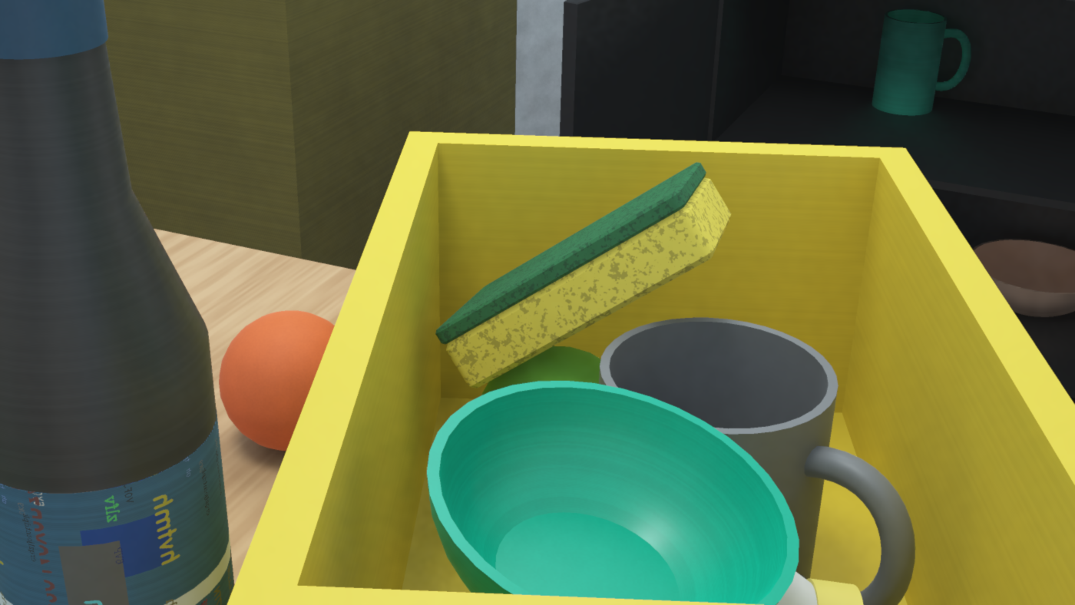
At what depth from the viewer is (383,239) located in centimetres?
42.3

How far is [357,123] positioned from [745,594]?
119.8cm

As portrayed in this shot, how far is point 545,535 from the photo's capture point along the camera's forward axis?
345 mm

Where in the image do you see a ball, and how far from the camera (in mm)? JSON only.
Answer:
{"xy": [272, 374], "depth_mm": 493}

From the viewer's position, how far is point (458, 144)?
51.0 cm

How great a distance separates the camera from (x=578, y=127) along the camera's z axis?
113.6 centimetres

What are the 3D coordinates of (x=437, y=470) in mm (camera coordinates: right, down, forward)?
(-24, 41, 314)

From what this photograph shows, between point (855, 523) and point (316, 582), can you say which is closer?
point (316, 582)

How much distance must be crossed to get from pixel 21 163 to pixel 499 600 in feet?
0.46

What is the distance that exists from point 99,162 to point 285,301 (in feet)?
1.20

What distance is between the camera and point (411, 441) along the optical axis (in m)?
0.46

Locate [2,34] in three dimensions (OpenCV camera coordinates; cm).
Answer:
(-11.1, -5.6, 26.7)

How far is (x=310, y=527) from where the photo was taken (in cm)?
28.2

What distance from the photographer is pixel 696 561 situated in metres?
0.34

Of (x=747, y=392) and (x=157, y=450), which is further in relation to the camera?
(x=747, y=392)

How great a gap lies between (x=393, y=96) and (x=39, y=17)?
127.7 centimetres

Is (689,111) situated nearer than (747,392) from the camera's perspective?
No

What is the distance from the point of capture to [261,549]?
274mm
